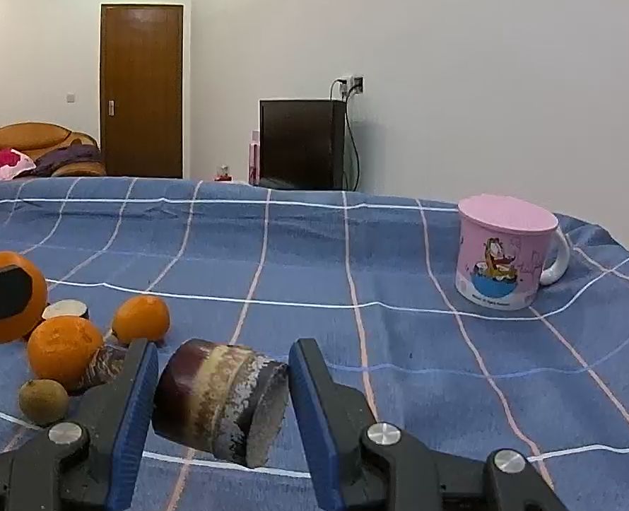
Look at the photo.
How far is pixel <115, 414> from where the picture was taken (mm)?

Around 79 mm

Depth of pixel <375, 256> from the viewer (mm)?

Around 462 mm

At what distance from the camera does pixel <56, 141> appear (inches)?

Around 132.4 in

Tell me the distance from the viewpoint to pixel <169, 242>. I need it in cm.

Around 46.0 cm

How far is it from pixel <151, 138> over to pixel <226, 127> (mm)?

Around 1367 mm

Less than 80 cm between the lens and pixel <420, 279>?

Yes

